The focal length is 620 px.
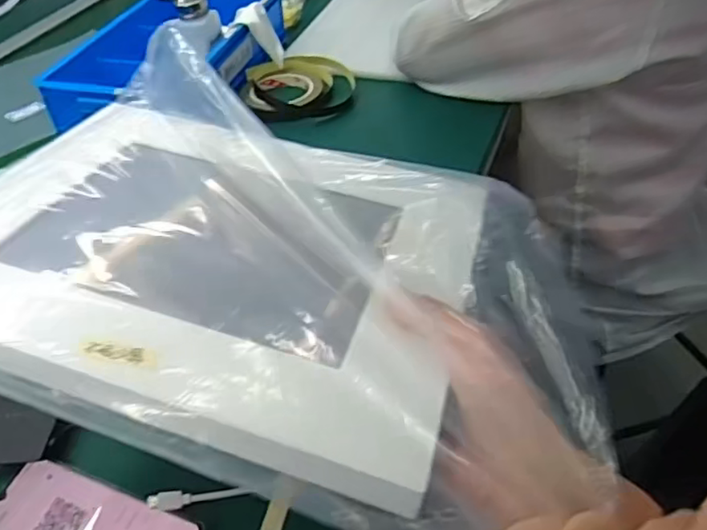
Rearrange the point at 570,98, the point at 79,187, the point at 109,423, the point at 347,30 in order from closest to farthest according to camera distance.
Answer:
the point at 109,423
the point at 79,187
the point at 570,98
the point at 347,30

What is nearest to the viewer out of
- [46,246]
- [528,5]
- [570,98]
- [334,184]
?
[46,246]

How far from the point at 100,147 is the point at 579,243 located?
26.46 inches

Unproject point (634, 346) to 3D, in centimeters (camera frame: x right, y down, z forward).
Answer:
(41.8, 12.2, 99.3)

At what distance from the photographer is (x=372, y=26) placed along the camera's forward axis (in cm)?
97.1

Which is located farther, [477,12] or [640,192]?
[640,192]

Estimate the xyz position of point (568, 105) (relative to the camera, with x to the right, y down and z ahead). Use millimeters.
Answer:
(261, -199, 794)

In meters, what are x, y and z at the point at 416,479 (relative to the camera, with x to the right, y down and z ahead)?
(0.024, 0.086, 0.257)

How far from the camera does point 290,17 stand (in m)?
1.006

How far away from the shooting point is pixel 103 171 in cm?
39.7

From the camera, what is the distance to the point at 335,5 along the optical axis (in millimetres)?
1023

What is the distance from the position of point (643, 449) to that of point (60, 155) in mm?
995

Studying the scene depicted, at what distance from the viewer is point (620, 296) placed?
0.938 metres

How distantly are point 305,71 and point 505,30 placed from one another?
0.872 feet

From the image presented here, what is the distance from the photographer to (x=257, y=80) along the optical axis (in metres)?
0.819

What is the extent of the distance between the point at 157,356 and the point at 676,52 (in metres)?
0.681

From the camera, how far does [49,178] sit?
0.384 metres

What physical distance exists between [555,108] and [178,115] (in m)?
0.520

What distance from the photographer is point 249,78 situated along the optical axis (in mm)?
817

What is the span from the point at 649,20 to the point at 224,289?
59.5cm

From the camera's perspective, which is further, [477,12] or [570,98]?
[570,98]

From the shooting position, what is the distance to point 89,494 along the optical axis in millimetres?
416

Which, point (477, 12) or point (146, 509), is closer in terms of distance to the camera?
point (146, 509)
